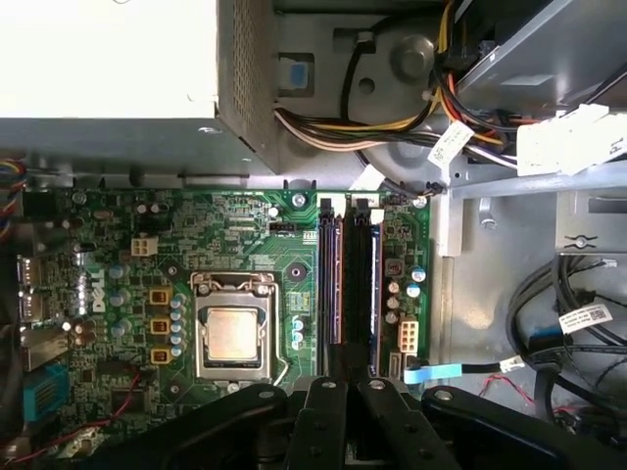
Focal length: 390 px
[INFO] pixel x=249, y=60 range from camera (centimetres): 13.2
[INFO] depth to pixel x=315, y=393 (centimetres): 11.3
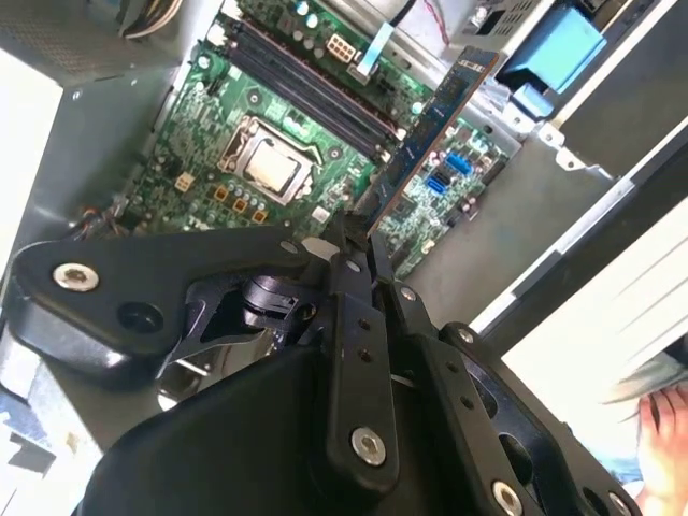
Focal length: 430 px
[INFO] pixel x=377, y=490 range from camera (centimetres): 5.8
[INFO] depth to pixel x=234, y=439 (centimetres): 6.1
